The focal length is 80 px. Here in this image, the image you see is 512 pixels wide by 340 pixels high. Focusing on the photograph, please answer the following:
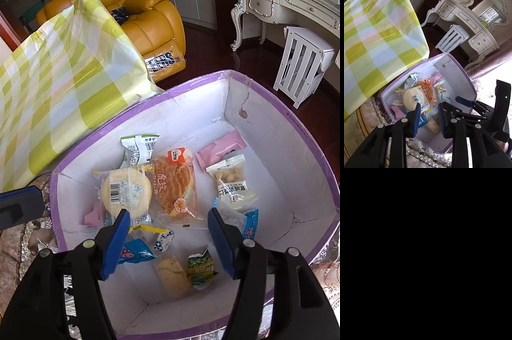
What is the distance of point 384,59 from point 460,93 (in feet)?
1.205

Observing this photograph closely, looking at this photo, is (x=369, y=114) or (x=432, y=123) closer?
(x=369, y=114)

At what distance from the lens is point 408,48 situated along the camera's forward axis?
19.4 centimetres

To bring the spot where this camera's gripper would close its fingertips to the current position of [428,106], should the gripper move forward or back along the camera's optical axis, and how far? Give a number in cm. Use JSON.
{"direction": "forward", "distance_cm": 10.8}

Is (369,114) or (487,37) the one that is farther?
(487,37)

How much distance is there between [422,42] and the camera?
215 mm

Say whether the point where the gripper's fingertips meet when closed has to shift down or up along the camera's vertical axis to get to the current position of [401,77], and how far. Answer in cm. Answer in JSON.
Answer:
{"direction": "up", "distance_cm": 5.6}

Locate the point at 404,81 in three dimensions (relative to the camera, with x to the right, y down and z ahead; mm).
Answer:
(-77, -9, 256)

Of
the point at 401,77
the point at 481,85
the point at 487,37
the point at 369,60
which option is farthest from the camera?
the point at 481,85

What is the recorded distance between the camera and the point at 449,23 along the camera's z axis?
49.47 inches

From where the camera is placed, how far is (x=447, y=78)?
39.6cm

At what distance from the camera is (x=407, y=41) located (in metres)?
0.200

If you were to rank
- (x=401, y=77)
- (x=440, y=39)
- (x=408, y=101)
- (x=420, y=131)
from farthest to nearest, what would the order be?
(x=440, y=39)
(x=420, y=131)
(x=408, y=101)
(x=401, y=77)

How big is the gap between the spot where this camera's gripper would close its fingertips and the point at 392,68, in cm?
10.9

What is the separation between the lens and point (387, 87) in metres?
0.164

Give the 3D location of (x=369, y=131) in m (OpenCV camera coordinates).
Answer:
(-0.096, 0.076, 0.086)

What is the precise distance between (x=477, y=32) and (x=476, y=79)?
0.713 metres

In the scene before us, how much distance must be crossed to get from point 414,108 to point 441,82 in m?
0.191

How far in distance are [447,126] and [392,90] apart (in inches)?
8.11

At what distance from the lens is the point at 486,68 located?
2.826 ft

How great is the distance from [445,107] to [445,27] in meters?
1.787

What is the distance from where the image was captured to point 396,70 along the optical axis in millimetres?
163

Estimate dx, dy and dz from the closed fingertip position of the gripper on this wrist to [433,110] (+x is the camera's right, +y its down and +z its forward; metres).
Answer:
(0.022, 0.071, 0.182)

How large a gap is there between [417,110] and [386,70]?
11.2 centimetres

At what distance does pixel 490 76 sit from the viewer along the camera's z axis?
2.888 feet

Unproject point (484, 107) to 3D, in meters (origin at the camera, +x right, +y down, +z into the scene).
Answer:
(0.150, 0.060, 0.164)

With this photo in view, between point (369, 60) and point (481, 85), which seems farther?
point (481, 85)
